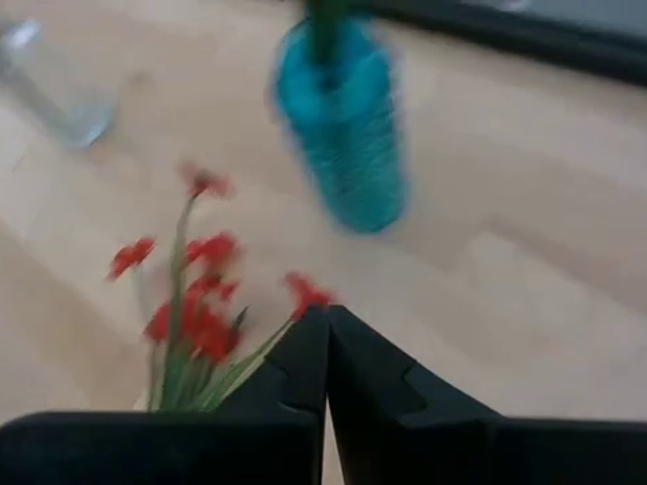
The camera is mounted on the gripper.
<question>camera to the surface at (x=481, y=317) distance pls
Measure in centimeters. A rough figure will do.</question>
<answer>approx. 25 centimeters</answer>
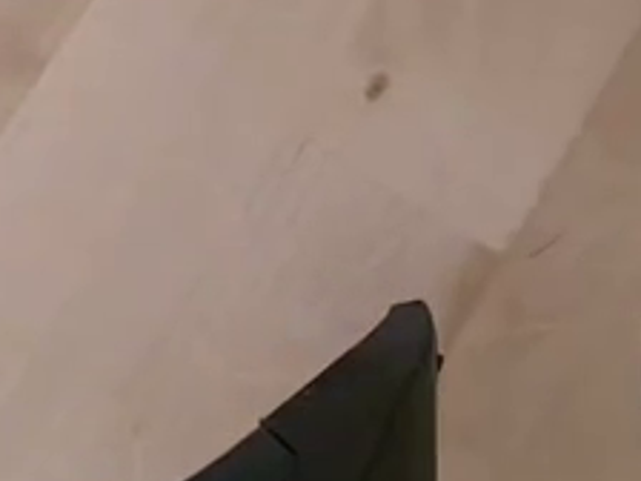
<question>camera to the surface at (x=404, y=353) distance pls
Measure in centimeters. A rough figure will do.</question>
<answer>approx. 9 centimeters</answer>
